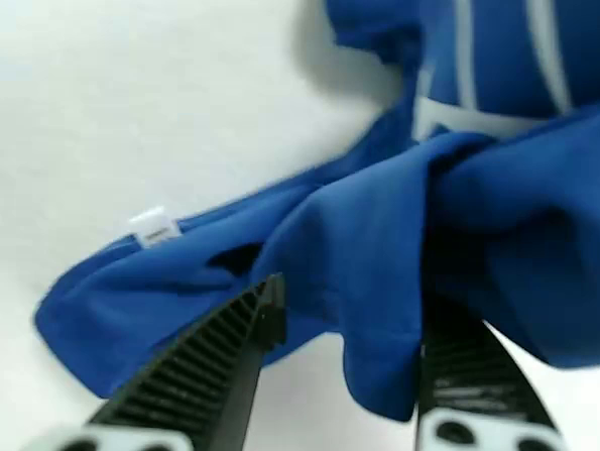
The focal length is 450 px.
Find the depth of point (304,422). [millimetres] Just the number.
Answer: 224
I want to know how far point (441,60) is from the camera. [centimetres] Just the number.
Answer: 15
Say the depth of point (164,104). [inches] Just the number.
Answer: 9
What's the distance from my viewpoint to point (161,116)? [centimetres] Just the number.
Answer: 22
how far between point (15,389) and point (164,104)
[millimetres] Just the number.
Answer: 153
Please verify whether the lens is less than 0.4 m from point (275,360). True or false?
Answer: true
